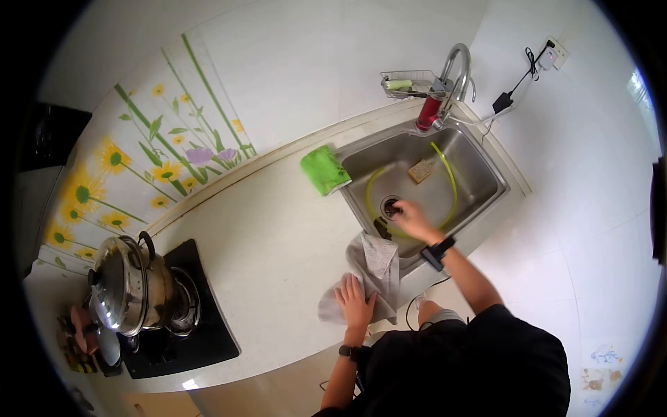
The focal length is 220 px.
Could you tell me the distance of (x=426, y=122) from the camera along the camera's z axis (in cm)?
65.5

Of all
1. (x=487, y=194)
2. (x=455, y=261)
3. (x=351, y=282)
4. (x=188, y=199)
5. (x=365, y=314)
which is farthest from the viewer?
(x=487, y=194)

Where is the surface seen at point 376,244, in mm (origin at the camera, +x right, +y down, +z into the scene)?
(95, 87, 565)

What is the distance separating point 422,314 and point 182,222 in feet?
3.136

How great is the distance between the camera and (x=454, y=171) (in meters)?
0.864

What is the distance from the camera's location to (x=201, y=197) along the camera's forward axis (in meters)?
0.610

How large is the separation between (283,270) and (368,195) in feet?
1.509

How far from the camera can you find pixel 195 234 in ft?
1.912

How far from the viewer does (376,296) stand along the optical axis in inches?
20.41

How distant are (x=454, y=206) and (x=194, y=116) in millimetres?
968

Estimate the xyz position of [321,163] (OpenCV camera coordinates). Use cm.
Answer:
(-5.9, -14.7, 64.6)

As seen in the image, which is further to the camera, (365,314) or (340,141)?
(340,141)

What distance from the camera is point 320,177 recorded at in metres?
0.631

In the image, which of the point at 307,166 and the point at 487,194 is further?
the point at 487,194

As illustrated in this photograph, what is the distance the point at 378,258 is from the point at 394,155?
0.498 m

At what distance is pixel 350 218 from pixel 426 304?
51.4cm

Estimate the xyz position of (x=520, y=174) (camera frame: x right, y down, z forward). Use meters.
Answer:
(0.736, -0.150, 0.634)

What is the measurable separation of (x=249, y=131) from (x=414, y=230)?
0.905 metres

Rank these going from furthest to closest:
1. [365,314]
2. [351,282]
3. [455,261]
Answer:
[351,282], [365,314], [455,261]

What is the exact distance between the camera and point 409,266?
56.3cm

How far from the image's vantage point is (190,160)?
47.0 cm

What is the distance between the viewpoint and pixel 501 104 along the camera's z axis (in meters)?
0.541

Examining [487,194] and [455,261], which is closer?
[455,261]
